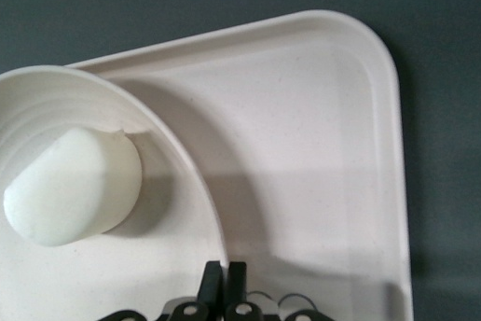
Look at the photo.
Input: How far away from the viewer does the plate sit? A rough figure will do.
Output: 8 inches
Input: 1.2 inches of clearance, enough for the bun?
Output: no
Input: distance the bun at (72, 187) and the tray at (323, 169)
A rough figure will do.
Output: 4 inches
Input: What depth does the camera see the bun at? A rough figure will do.
Output: 6 inches
